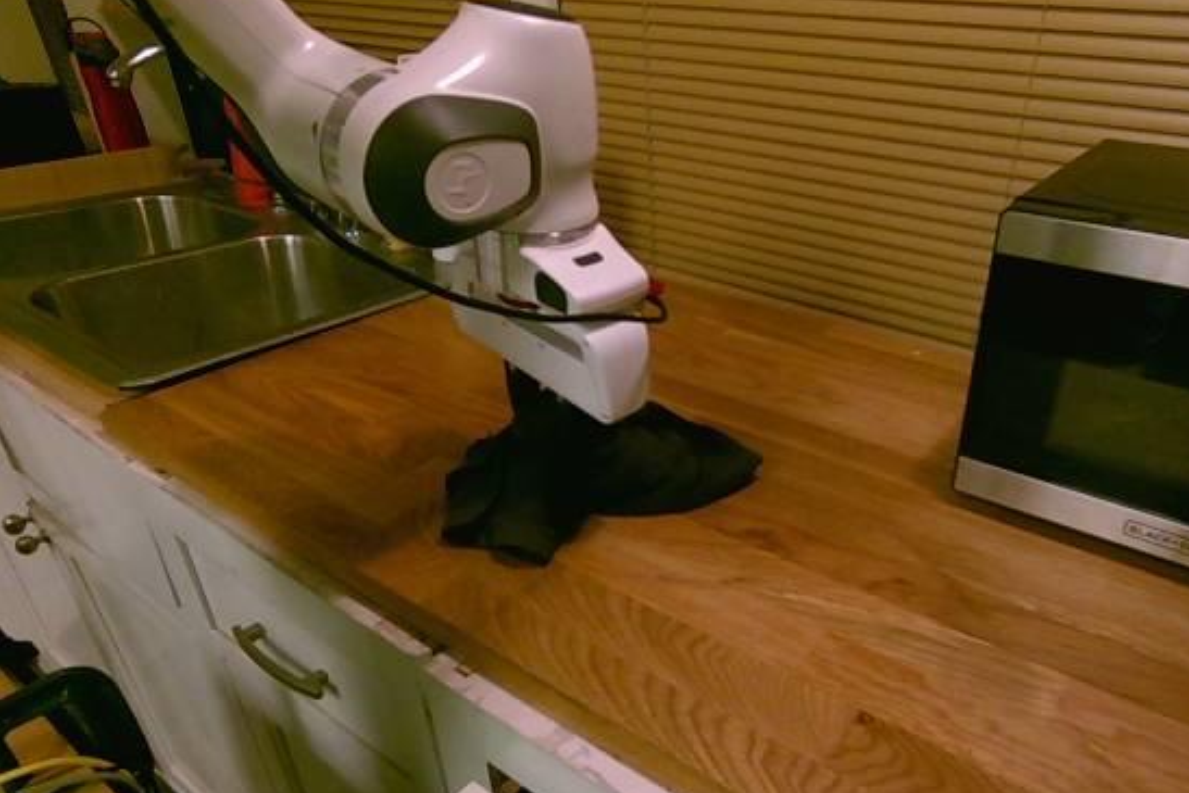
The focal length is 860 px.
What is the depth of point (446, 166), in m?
0.47
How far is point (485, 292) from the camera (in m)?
0.66
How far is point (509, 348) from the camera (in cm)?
65.5
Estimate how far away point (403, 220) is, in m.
0.48
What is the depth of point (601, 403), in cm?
58.9
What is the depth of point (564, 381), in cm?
61.5
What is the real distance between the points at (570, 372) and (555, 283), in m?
0.07
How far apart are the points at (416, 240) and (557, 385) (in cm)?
16.3
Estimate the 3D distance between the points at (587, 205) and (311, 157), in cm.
16.9
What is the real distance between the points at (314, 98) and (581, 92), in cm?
15.4
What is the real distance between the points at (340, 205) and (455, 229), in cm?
7.6
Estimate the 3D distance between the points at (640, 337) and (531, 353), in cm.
9.9
